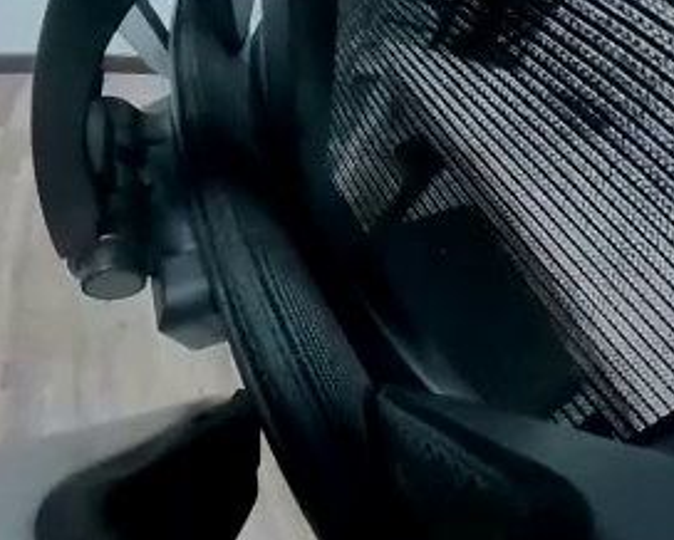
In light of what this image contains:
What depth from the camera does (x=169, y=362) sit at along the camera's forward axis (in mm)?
894

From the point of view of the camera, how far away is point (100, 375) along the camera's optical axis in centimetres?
81.0

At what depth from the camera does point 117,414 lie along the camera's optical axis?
78.7cm

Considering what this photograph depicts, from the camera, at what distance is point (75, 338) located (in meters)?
0.826

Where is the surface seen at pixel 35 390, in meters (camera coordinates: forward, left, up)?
(0.728, 0.693, -0.310)

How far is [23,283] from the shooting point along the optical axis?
2.705ft

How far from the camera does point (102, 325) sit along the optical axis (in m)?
0.869

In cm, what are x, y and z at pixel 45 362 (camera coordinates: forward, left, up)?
(76.6, 69.3, -25.1)

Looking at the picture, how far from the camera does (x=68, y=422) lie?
72.9 cm

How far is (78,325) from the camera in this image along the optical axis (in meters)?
0.843

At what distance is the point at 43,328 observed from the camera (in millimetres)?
799
